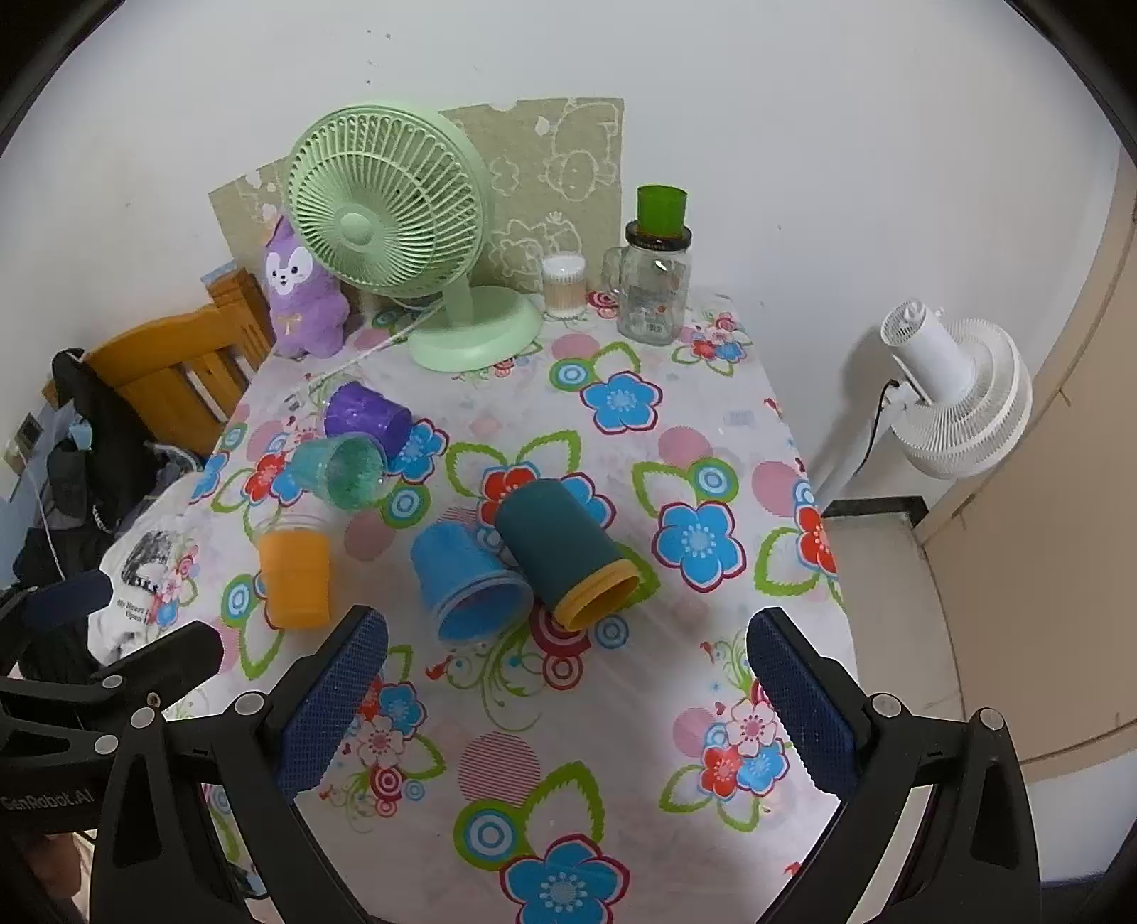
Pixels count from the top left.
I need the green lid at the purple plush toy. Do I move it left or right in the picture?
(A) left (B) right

(A)

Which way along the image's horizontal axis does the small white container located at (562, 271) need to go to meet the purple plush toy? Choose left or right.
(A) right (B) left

(B)

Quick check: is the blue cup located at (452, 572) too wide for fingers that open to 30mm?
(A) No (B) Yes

(B)

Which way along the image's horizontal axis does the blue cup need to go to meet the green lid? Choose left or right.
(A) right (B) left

(A)

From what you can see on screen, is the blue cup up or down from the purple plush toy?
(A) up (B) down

(B)

